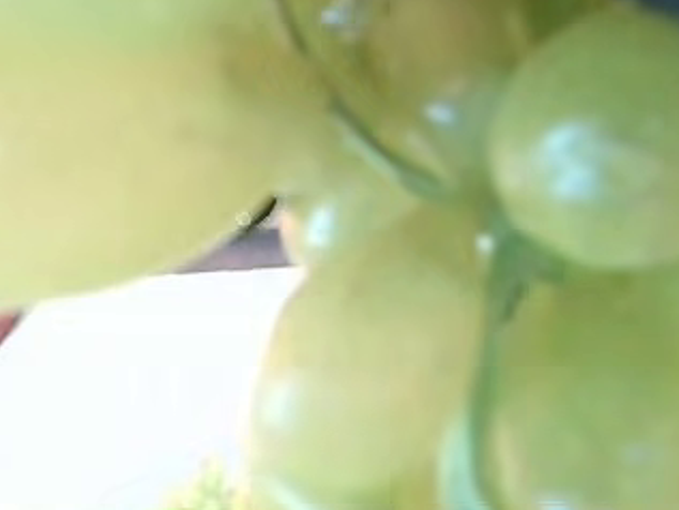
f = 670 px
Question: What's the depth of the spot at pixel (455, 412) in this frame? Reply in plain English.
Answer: Roughly 2.6in.

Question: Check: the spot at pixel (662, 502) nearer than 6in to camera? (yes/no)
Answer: yes

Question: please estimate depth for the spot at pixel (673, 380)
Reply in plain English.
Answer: Estimated at 2.3in.

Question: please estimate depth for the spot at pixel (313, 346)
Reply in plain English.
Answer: Looks like 2.7in.

